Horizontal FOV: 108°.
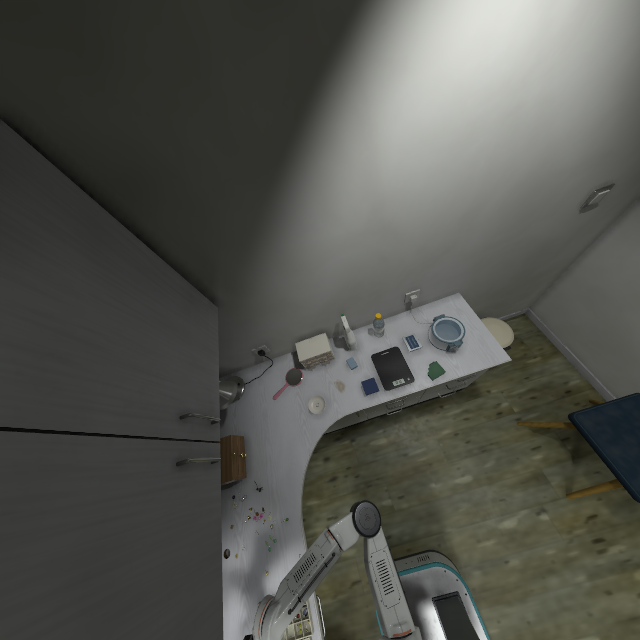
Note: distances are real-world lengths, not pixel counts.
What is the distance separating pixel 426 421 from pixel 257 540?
52.98 inches

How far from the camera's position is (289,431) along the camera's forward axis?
4.103 ft

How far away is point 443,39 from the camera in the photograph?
0.490 metres

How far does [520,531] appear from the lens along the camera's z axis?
1.379 metres

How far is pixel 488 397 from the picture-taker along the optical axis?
175.2 cm

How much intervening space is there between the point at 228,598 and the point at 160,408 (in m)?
1.093

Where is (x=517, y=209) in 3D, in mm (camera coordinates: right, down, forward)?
(830, -464, 960)

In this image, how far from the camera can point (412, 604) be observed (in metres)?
1.172

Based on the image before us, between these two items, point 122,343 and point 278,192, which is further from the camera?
point 278,192

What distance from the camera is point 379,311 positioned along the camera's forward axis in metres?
1.354

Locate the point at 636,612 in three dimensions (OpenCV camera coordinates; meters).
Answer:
(1.598, 1.476, 1.153)

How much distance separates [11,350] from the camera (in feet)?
1.050

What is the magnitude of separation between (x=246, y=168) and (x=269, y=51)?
0.216m

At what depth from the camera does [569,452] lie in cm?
149.7

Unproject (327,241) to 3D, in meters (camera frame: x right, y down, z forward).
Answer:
(0.028, -0.290, 0.843)

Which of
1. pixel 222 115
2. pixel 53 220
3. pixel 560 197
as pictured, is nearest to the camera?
pixel 53 220

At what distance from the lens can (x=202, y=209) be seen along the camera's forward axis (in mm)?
643

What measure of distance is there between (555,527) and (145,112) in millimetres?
2566

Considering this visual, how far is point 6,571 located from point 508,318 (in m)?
2.666

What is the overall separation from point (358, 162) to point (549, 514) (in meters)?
2.197

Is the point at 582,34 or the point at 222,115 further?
the point at 582,34

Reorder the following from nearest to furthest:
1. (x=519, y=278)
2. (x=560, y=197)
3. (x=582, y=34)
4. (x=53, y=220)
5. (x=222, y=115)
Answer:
(x=53, y=220) < (x=222, y=115) < (x=582, y=34) < (x=560, y=197) < (x=519, y=278)

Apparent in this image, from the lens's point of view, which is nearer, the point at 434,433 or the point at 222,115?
the point at 222,115
